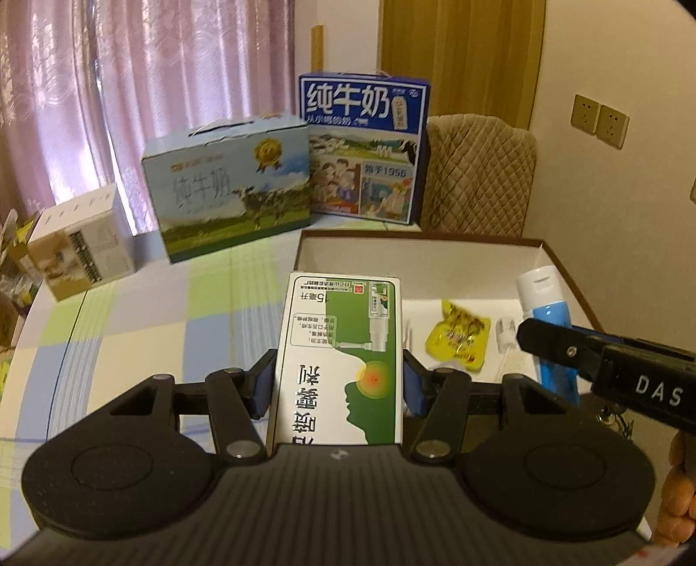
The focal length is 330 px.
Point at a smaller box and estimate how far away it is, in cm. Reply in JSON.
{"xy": [337, 392], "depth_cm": 12.7}
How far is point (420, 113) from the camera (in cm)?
48.7
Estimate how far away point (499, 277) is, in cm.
44.2
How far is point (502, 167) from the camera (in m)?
0.747
